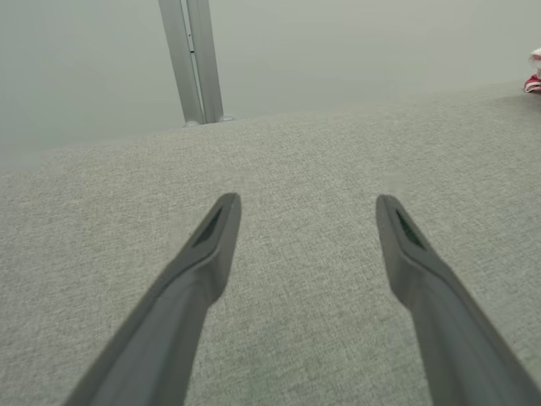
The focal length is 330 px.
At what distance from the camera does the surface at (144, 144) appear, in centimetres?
about 30.0 cm
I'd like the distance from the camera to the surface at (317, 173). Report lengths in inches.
about 9.1 in
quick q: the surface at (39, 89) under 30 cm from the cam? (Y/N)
N
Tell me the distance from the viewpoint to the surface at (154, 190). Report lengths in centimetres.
about 22.7 cm
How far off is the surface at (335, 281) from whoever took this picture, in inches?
about 6.1 in
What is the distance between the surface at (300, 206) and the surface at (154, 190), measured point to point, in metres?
about 0.101 m
